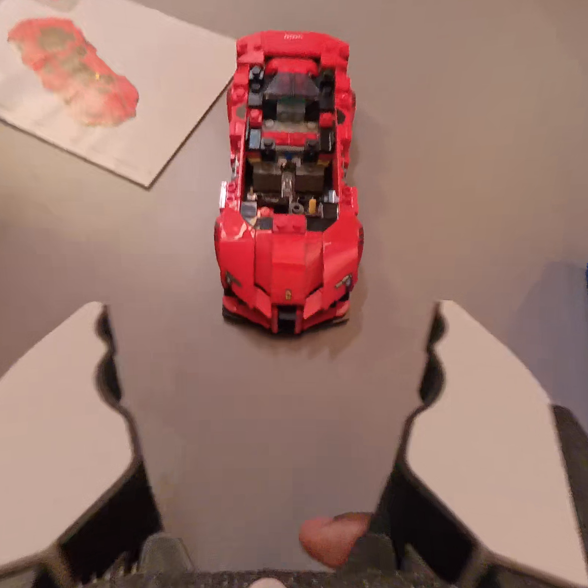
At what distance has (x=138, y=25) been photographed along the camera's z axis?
0.289 metres

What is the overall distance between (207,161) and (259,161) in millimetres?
33

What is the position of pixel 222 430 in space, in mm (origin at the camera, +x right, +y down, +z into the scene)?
(-33, 64, 182)

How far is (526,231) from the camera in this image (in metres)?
0.240

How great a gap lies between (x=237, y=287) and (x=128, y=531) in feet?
0.425

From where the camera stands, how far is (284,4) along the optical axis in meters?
0.308

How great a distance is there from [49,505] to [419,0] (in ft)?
1.239

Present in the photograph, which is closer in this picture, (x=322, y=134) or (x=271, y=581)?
(x=271, y=581)

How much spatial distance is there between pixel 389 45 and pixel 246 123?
138 millimetres

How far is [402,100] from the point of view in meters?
0.277

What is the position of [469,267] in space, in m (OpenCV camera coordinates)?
(0.094, -0.013, 0.228)

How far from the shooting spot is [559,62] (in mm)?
301

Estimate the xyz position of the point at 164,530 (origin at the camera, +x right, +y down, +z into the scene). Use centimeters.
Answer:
(-5.5, 10.0, 16.3)

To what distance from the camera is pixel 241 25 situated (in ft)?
0.971

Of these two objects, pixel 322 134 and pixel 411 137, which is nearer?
pixel 322 134

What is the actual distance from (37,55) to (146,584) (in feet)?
1.078

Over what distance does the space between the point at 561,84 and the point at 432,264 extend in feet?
0.561

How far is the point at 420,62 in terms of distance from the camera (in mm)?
292

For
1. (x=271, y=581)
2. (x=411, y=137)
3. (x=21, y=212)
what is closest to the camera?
(x=271, y=581)

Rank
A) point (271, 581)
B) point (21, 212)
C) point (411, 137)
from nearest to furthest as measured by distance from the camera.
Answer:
point (271, 581), point (21, 212), point (411, 137)

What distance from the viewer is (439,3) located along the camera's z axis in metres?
0.318

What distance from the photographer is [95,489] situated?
0.208 feet
